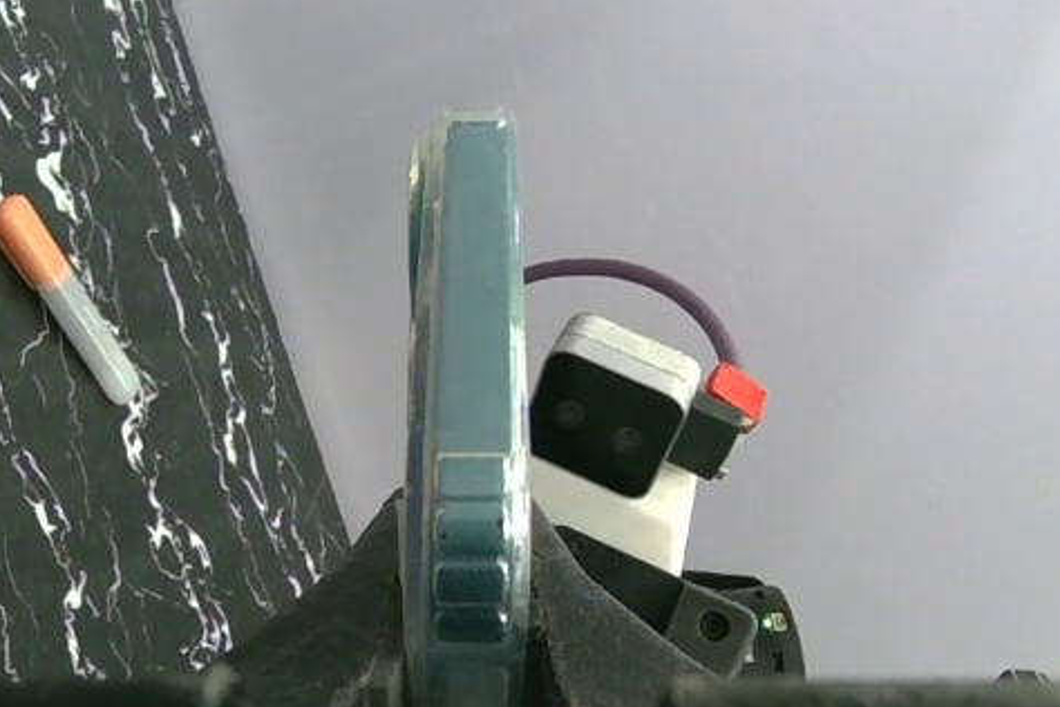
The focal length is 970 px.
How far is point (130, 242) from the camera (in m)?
0.59
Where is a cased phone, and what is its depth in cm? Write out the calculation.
Pixel: (464, 345)
Edge pixels: (403, 517), (531, 517)
Apparent size = 531 - 403 = 128 px
Actual size ≈ 1.2 cm
Distance from the camera = focal length × actual size / apparent size = 970 × 1.2 / 128 = 9.1 cm
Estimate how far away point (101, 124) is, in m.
0.60
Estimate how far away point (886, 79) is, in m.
0.70
